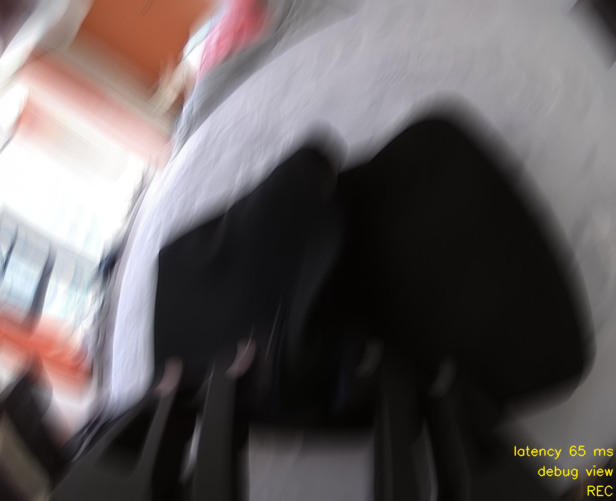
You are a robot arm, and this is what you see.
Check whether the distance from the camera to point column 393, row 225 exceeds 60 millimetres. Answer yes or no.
yes

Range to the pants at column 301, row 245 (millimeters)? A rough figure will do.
~127 millimetres

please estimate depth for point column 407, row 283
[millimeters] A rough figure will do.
~111 millimetres

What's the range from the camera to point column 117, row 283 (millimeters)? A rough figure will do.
~1211 millimetres

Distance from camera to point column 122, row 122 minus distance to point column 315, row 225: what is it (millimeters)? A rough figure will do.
~1186 millimetres

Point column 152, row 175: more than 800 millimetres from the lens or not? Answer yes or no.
yes

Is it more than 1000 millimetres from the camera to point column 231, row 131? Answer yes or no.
no

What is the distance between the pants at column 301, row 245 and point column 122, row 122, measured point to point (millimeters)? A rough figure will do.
~2140 millimetres

